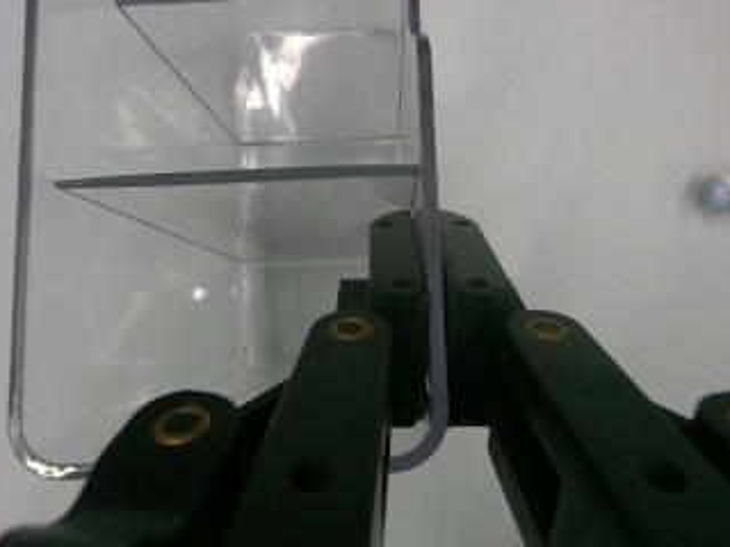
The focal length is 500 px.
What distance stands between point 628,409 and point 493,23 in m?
0.157

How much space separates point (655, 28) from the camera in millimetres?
167

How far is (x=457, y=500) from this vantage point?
0.174 metres

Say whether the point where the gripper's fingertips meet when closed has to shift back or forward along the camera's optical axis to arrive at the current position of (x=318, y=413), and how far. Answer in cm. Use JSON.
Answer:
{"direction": "back", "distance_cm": 4.6}

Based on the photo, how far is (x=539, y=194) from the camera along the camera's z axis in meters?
0.172

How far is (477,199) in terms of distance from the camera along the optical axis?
0.575 feet

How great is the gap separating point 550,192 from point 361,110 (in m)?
0.075

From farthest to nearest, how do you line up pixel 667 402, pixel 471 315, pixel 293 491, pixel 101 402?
pixel 667 402, pixel 101 402, pixel 471 315, pixel 293 491

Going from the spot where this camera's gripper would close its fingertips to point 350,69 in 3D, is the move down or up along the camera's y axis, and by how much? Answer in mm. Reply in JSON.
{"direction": "up", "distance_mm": 70}

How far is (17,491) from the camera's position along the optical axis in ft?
0.655

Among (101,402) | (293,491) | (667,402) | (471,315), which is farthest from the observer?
(667,402)

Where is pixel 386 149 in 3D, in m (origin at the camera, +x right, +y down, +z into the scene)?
(0.008, -0.046, 0.185)

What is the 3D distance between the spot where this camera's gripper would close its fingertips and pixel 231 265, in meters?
0.095

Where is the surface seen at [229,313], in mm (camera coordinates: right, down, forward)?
(-49, 14, 181)

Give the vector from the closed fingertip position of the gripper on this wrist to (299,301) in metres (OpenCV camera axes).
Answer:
(-0.033, 0.015, 0.077)

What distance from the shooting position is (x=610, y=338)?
0.550 ft

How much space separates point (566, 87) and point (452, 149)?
0.045 m

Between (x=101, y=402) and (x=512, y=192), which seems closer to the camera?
(x=101, y=402)

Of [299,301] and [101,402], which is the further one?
[299,301]

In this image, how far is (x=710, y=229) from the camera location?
0.536 feet

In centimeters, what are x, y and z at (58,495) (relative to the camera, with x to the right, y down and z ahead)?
(-12.0, 8.7, 19.7)

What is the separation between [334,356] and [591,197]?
0.134m

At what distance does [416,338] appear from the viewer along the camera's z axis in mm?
84

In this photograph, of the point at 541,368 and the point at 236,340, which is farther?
the point at 236,340

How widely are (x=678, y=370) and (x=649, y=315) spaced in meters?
0.021

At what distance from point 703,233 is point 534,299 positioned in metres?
0.061

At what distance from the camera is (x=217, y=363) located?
0.173m
